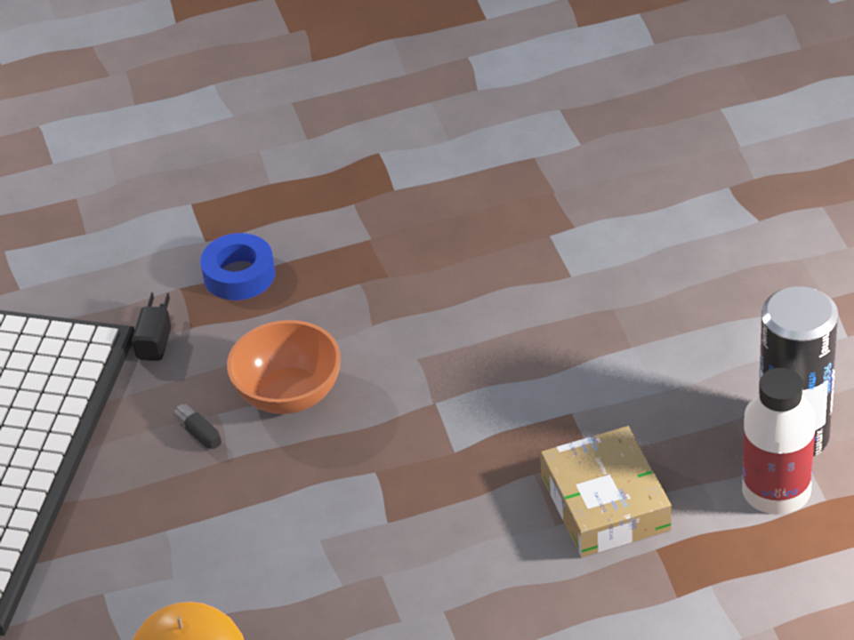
From the bowl at 284,365 to the bottle at 778,444 it is 0.40 m.
The charger at 152,331 has a depth from the camera of 1.97 m.
Seen from the camera, the bottle at 778,444 lies at a depth of 1.78 m.
